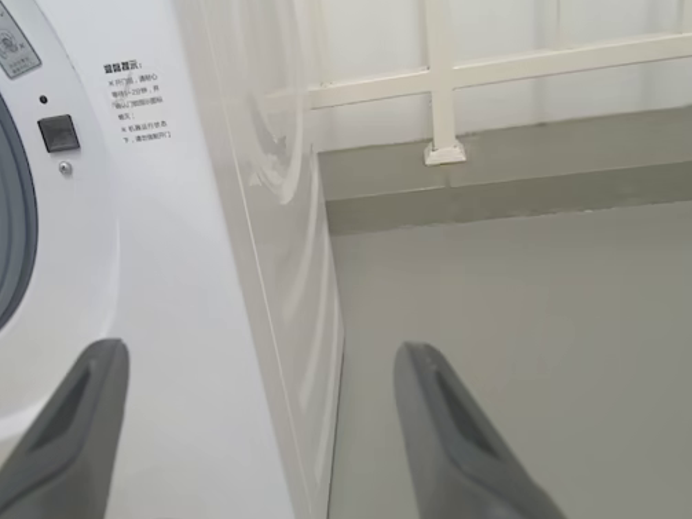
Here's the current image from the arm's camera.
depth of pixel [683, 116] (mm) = 1219
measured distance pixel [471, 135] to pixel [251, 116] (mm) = 863
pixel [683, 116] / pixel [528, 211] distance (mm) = 337
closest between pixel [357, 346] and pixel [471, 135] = pixel [357, 346]
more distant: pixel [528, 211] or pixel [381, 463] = pixel [528, 211]
